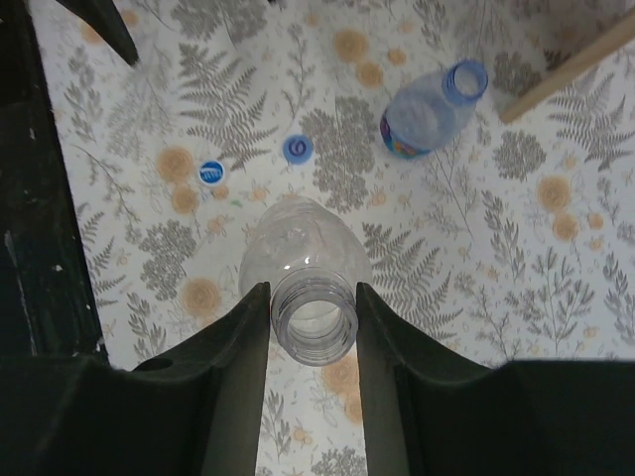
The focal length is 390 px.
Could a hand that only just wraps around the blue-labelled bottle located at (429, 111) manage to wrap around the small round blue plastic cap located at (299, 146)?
yes

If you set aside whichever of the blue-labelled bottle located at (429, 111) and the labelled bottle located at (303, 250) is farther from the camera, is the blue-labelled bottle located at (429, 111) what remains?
no

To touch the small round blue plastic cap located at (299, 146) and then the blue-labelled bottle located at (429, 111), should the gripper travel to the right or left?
right

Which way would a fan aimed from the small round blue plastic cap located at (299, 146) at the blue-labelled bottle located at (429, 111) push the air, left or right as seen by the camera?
right

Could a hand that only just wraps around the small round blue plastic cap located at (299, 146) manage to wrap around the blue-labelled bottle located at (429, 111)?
no

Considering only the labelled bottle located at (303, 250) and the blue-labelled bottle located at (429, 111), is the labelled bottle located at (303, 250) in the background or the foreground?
the foreground

